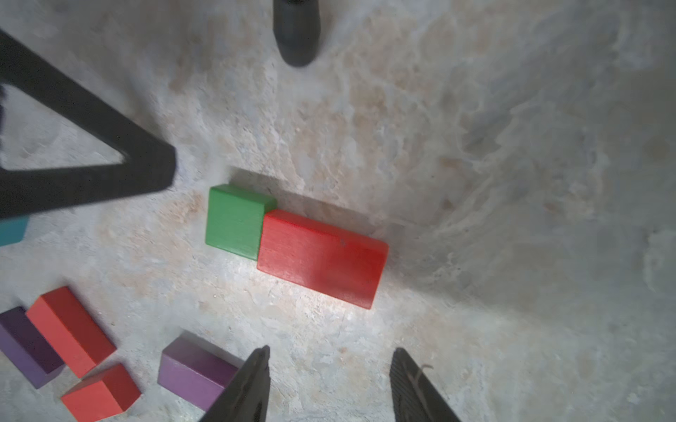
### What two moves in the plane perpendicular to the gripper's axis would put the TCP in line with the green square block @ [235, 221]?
Left 48 mm / up 34 mm.

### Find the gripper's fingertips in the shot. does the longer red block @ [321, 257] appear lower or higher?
Higher.

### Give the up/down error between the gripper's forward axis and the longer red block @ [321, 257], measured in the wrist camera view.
Up 22 mm.

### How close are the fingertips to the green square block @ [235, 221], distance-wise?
73 mm.

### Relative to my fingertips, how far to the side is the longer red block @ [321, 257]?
Left 4 mm.

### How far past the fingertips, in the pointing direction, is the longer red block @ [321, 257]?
32 mm.

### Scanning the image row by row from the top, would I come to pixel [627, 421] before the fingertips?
No.

